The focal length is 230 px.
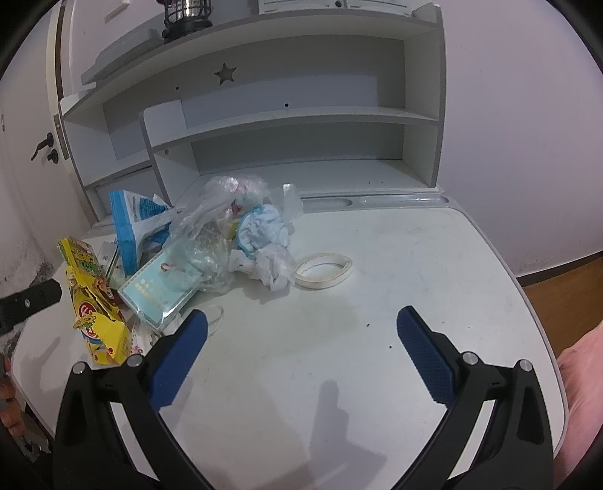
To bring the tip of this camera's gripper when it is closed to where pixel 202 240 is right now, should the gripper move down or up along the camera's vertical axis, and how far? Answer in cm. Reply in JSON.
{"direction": "up", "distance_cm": 4.4}

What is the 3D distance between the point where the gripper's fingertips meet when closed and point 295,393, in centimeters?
6.7

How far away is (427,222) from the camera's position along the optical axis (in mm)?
274

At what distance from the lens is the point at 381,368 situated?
0.15 meters

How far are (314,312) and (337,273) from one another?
47 millimetres

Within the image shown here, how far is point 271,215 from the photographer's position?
0.793 feet

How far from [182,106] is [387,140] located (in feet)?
1.47

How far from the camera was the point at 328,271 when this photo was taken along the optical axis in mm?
224

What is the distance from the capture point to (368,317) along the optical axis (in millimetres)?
182

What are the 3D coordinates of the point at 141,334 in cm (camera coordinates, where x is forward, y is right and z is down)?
(17.9, -16.3, 8.7)

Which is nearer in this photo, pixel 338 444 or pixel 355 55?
pixel 338 444

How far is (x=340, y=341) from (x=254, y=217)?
0.483 feet

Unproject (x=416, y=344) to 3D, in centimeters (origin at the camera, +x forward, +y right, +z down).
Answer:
(8.5, 5.0, 4.2)

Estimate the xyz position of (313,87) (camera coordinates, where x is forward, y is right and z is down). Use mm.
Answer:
(368, 22, -311)

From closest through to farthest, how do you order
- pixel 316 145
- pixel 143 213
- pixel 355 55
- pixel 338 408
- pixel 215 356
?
pixel 338 408
pixel 215 356
pixel 143 213
pixel 355 55
pixel 316 145

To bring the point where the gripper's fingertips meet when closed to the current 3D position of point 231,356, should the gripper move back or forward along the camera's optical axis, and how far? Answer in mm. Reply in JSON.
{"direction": "forward", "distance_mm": 36}

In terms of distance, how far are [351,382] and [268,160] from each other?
449 mm

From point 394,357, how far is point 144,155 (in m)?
0.52

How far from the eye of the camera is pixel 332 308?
0.635 feet

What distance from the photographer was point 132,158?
38.5 cm

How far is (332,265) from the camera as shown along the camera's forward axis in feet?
0.76

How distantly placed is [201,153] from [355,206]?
36.9cm

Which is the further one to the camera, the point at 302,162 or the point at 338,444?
the point at 302,162

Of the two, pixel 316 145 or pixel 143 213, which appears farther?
pixel 316 145

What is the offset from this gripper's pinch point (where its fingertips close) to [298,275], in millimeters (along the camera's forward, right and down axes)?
(91, -5, -10)

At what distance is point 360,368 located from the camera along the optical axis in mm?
149

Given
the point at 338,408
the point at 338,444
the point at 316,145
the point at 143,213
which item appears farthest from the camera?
the point at 316,145
